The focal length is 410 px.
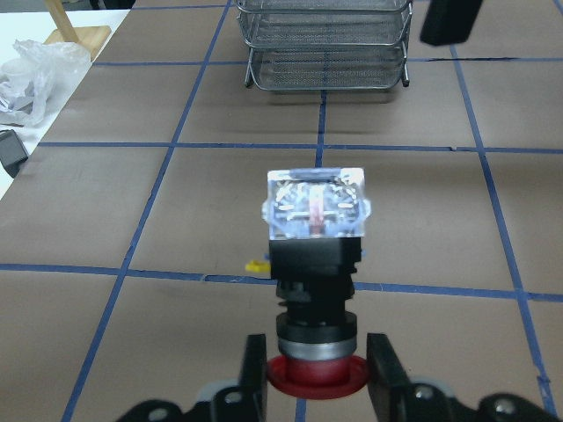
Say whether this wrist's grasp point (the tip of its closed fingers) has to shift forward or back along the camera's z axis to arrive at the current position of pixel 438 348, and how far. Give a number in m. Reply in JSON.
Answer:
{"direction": "forward", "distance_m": 0.271}

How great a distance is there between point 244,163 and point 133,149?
0.626 feet

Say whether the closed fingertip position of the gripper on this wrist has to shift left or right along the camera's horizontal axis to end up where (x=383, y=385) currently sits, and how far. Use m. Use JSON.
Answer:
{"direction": "right", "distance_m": 0.019}

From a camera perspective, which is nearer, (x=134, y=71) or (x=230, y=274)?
(x=230, y=274)

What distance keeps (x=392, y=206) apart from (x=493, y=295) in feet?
0.537

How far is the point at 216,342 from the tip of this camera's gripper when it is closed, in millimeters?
318

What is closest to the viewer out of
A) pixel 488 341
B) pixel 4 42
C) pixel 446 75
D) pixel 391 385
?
pixel 391 385

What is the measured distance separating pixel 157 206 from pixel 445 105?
1.593ft

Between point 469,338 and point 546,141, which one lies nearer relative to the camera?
point 469,338

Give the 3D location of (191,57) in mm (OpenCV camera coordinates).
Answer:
(-185, -310, 815)

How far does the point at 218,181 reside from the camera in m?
0.603

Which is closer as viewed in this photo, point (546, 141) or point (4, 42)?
point (546, 141)

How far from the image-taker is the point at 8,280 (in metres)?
0.523

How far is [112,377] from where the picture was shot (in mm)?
437

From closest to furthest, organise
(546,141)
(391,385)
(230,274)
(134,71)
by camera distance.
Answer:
(391,385) < (230,274) < (546,141) < (134,71)

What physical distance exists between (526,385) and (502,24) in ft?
2.339

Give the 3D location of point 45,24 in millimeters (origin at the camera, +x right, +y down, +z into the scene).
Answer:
(-628, -497, 1069)

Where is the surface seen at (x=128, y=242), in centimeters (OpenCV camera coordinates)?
(-20.7, 4.0, 54.6)

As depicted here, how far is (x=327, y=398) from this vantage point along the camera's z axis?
132 millimetres

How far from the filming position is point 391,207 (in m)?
0.550

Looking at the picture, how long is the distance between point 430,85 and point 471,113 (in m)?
0.093

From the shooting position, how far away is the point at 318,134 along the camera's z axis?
25.65 inches

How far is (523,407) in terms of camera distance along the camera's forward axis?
102 millimetres

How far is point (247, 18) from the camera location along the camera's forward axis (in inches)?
27.87

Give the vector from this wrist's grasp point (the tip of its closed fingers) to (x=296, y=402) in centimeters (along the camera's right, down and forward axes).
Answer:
(0.1, 13.3, 24.9)

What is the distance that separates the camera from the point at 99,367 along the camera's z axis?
0.445 metres

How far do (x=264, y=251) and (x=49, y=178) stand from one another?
37.0cm
